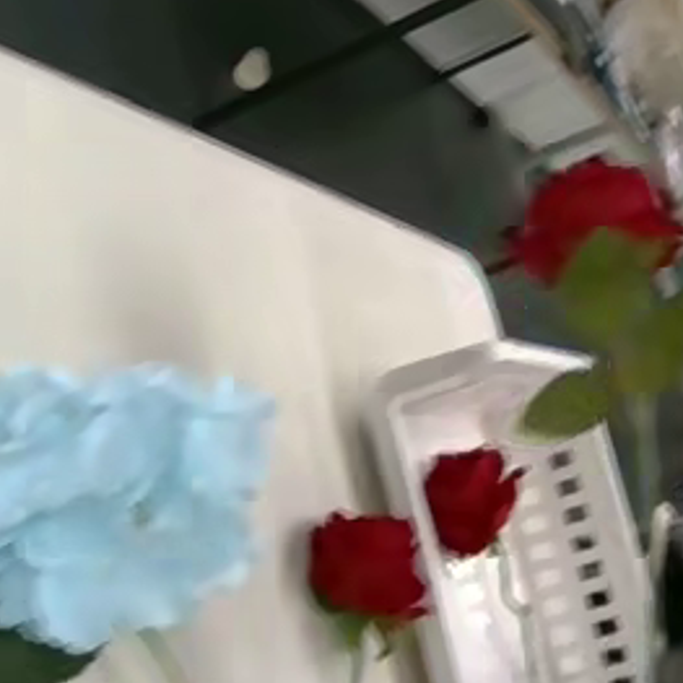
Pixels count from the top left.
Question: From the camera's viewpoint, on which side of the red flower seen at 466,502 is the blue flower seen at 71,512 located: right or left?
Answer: Left

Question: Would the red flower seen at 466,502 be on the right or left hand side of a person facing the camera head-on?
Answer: Left

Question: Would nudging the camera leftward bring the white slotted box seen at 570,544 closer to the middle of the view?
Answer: No

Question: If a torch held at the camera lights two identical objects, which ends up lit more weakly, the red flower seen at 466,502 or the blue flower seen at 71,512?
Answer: The red flower

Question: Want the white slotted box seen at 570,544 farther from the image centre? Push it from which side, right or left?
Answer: Left

